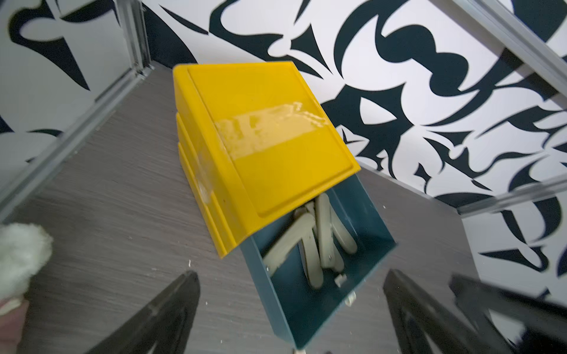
- Which of the two, the surface at (x=332, y=223) or the surface at (x=180, y=309), is further from the camera?
- The surface at (x=332, y=223).
- The surface at (x=390, y=263) is how far from the camera? I need it in millimeters.
- 527 mm.
- Distance from camera to the surface at (x=389, y=26) minus distance to the surface at (x=202, y=116): what is it? I need it in millimeters.
- 174 mm.
